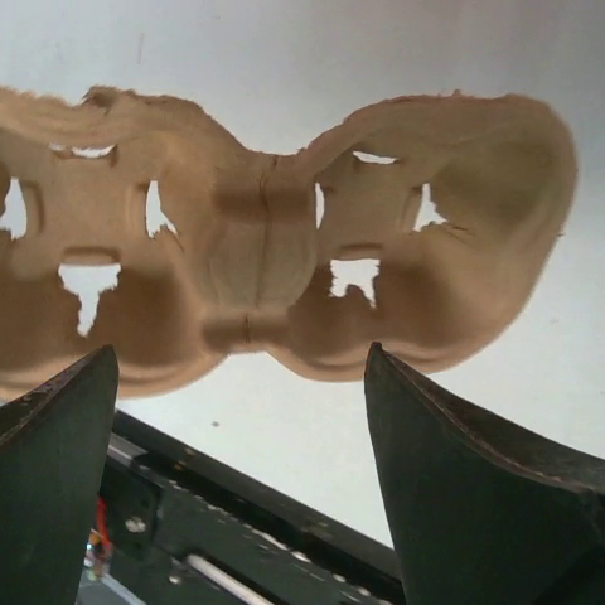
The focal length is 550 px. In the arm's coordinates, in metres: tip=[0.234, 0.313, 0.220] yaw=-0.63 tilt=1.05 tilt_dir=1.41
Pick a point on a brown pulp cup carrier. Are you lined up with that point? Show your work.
Brown pulp cup carrier: at (219, 293)
Going straight down, the gripper lands at: (340, 349)
Offset right in the picture ≈ -0.018 m
Offset up in the picture ≈ 0.019 m
Picture right, in the arm's axes = (cos(yaw), sin(yaw)) = (cos(-0.63), sin(-0.63)) = (0.808, -0.589)
Picture up, in the arm's axes = (-sin(yaw), cos(yaw)) = (0.589, 0.808)
Move = offset right × picture right + offset up × picture up = -0.018 × (0.808, -0.589) + 0.019 × (0.589, 0.808) = (-0.003, 0.026) m
Target = tip + move = (0.234, 0.313) + (-0.003, 0.026) = (0.231, 0.339) m
Length of the move = √((-0.003)² + 0.026²) = 0.026 m
Lined up (within 0.02 m)? 0.026 ≥ 0.02, so no
